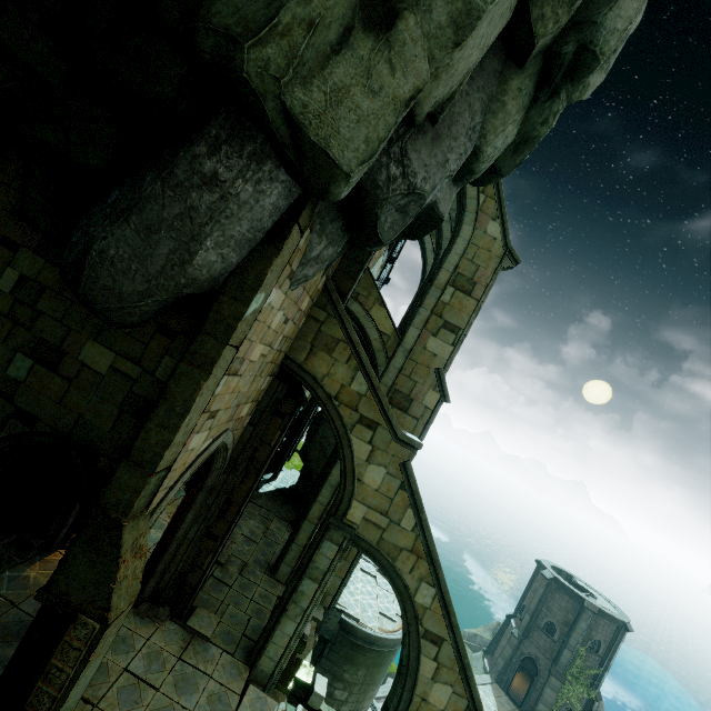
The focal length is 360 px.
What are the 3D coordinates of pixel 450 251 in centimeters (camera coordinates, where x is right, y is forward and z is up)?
(384, 1439, 420)

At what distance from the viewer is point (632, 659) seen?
237 ft

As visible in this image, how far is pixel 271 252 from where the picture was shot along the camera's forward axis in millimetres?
6074

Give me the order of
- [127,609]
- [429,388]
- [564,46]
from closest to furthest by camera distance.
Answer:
[127,609], [564,46], [429,388]

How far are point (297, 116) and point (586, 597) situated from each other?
37042 mm

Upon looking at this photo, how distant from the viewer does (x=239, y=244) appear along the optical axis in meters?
5.84

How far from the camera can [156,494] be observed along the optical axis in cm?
661

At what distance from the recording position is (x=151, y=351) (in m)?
6.11

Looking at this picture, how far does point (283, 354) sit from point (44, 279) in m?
5.20

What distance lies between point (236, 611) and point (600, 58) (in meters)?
17.2

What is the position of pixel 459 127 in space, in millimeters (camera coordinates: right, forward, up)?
(2084, 7133, 4581)

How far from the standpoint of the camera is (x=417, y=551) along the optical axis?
31.7ft

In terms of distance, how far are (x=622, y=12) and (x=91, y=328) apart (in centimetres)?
1195

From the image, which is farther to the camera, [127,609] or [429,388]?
[429,388]

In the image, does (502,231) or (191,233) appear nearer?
(191,233)

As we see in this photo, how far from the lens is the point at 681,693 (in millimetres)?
66562

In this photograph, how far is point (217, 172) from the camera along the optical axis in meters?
5.14

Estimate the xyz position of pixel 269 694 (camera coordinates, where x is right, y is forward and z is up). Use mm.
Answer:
(-2306, 9523, -9092)

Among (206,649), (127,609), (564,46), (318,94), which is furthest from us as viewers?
(206,649)

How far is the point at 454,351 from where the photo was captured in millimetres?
14273

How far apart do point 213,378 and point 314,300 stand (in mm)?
4514

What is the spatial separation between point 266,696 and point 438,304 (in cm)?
1323

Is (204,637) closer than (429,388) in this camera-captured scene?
Yes
